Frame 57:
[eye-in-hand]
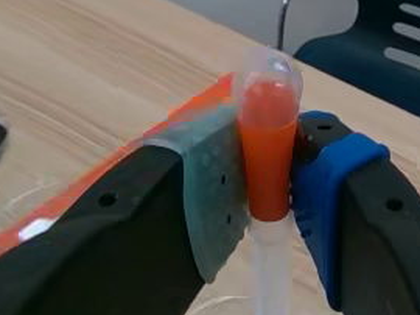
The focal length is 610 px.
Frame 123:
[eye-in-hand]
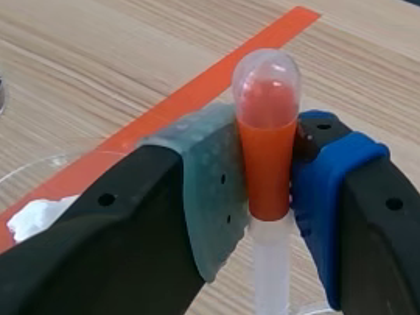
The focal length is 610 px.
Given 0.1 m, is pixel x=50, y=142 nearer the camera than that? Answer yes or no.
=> No
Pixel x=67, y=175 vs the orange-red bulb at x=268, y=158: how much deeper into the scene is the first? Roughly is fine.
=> 0.19 m
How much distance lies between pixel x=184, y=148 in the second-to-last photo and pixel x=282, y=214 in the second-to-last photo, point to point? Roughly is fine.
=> 0.03 m
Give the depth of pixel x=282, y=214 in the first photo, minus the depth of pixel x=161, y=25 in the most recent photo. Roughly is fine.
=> -0.28 m
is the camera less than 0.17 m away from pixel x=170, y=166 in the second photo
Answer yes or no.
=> Yes
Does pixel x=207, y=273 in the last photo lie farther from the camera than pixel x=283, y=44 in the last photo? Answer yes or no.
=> No
